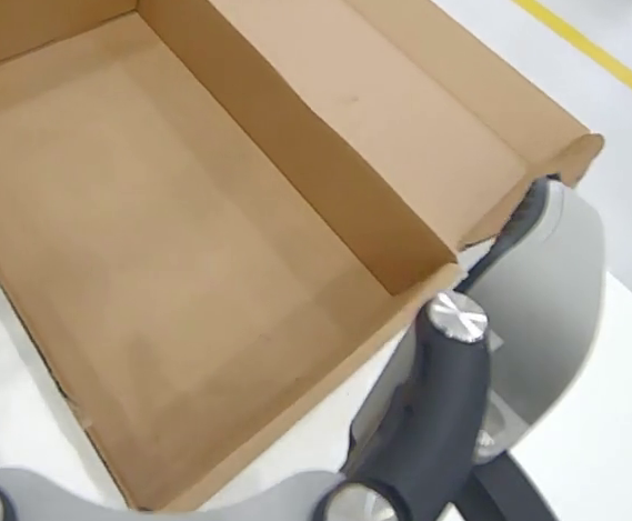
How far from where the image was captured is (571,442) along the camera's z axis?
1.337 feet

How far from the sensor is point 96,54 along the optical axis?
384mm

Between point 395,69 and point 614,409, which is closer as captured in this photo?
point 614,409

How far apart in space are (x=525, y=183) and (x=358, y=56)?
0.555 feet

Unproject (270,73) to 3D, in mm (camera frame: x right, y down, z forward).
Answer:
(-30, -128, 356)

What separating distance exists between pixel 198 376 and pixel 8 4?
285mm

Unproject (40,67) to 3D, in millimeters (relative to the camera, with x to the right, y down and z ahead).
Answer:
(-213, -147, 363)

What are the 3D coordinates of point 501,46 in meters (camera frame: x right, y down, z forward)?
(0.548, -0.630, 1.609)

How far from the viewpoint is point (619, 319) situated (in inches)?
18.47

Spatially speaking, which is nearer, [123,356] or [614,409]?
[123,356]

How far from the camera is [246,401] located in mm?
331

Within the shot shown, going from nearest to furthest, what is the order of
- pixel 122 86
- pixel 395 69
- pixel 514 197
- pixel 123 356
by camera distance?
pixel 123 356 → pixel 122 86 → pixel 514 197 → pixel 395 69

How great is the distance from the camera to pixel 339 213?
384 mm

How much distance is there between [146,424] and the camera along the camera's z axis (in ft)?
1.003

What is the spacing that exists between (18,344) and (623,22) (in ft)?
7.381

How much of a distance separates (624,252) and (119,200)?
4.404 ft

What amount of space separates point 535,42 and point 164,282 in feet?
5.565

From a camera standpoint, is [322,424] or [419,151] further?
[419,151]

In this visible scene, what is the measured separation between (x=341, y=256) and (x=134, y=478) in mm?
194

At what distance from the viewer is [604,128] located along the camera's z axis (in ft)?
5.241

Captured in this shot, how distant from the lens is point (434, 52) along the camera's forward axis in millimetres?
515

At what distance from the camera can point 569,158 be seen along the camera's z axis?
471mm

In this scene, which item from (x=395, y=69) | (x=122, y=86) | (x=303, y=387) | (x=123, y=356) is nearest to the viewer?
(x=123, y=356)
